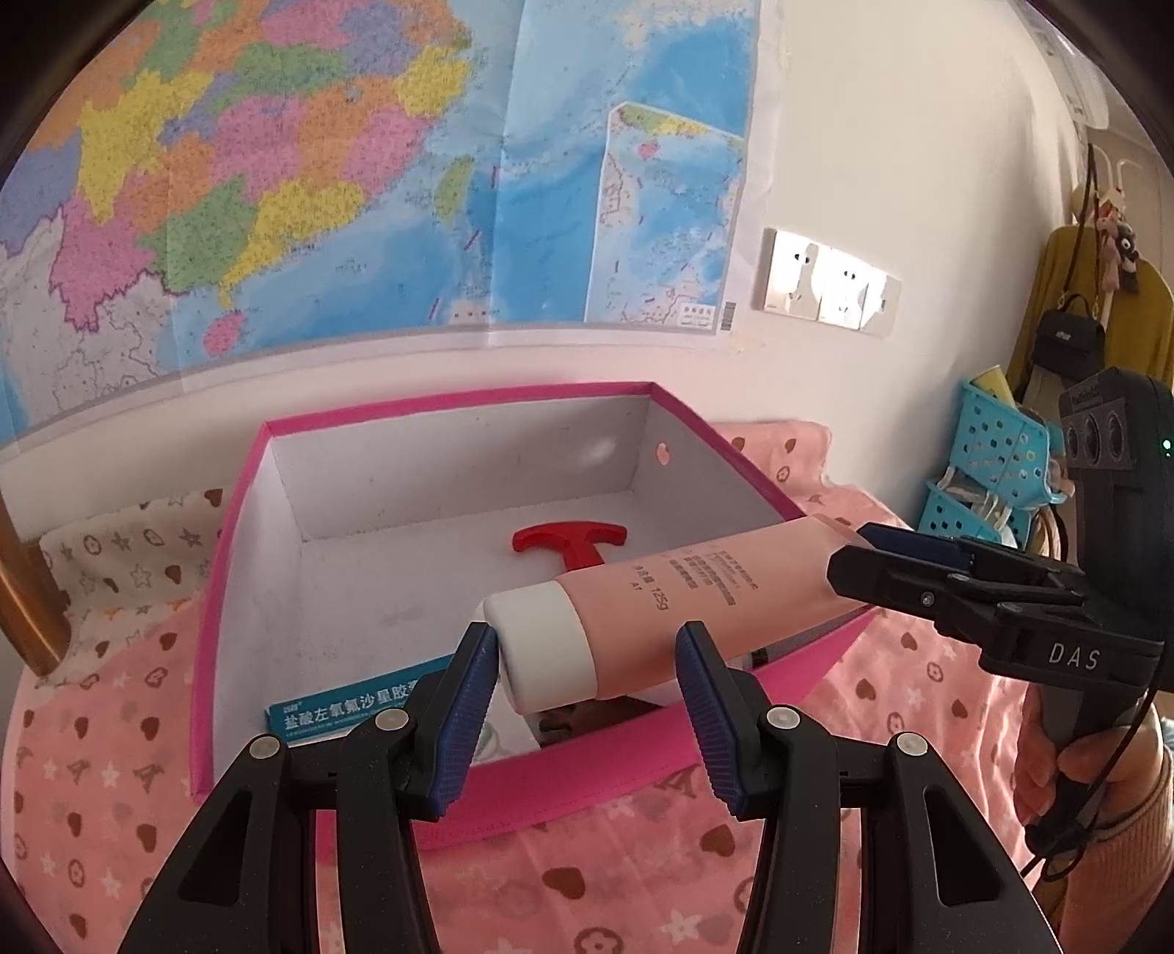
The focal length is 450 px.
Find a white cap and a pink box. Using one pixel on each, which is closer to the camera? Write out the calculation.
White cap: pixel (539, 646), depth ≈ 11.7 cm
Pink box: pixel (456, 410), depth ≈ 29.3 cm
Comparison: 11.7 < 29.3
Answer: white cap
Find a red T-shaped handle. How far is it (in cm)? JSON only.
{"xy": [573, 547], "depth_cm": 30.7}
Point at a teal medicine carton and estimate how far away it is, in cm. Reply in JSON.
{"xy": [344, 708], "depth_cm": 16.9}
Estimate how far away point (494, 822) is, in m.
0.155
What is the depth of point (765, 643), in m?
0.144
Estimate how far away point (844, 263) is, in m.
0.376
